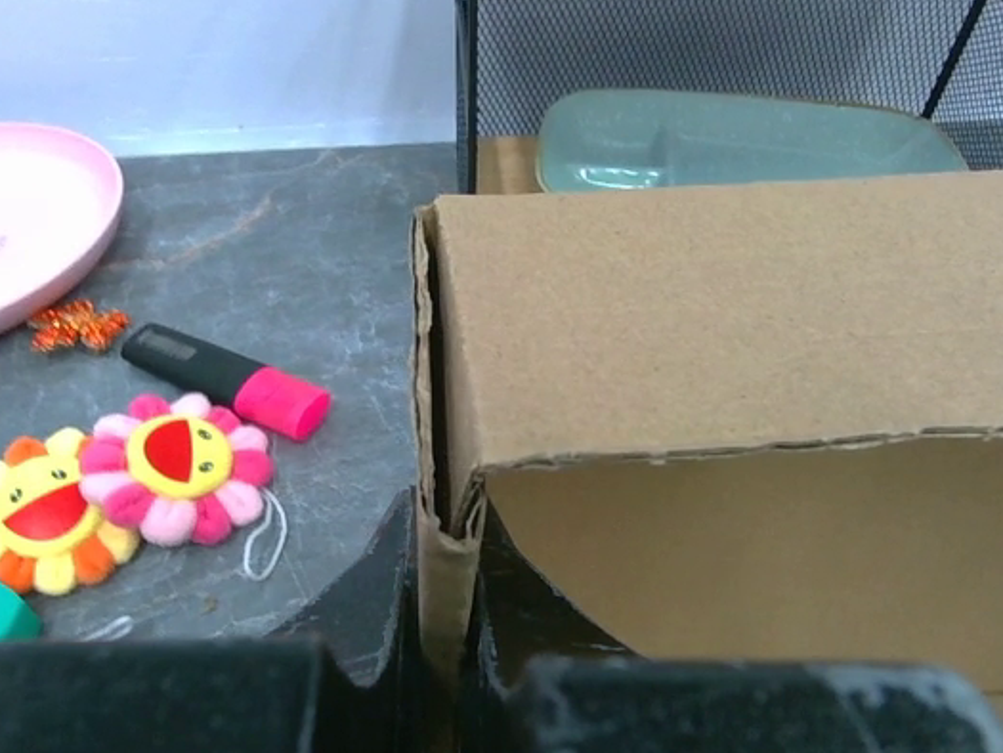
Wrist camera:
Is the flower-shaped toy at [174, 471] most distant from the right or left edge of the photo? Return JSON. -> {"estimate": "right"}
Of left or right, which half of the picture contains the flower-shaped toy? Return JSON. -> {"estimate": "left"}
